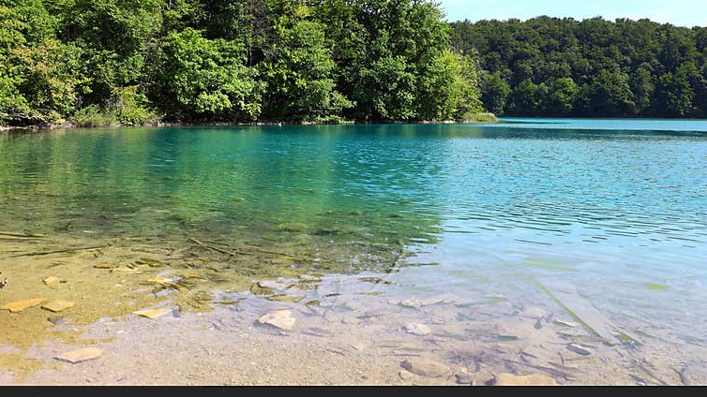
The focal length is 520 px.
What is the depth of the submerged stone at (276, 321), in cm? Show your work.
Opposite edges: (260, 316), (294, 326)
Real span ≈ 33.5 cm
Span in the image = √((294 - 260)² + (326 - 316)²) = 35 px
Distance = focal length · real span / span in the image = 520 · 33.5 / 35 = 497.7 cm
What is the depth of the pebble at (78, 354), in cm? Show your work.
Opposite edges: (58, 360), (102, 350)
Real span ≈ 34.8 cm
Span in the image = √((102 - 58)² + (360 - 350)²) = 45 px
Distance = focal length · real span / span in the image = 520 · 34.8 / 45 = 402.1 cm
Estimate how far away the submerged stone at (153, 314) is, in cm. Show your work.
Opposite edges: (134, 314), (172, 311)
Real span ≈ 36.5 cm
Span in the image = √((172 - 134)² + (314 - 311)²) = 38 px
Distance = focal length · real span / span in the image = 520 · 36.5 / 38 = 499.5 cm
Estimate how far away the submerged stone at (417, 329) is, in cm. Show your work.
Opposite edges: (404, 327), (430, 330)
Real span ≈ 24.4 cm
Span in the image = √((430 - 404)² + (330 - 327)²) = 26 px
Distance = focal length · real span / span in the image = 520 · 24.4 / 26 = 488.0 cm
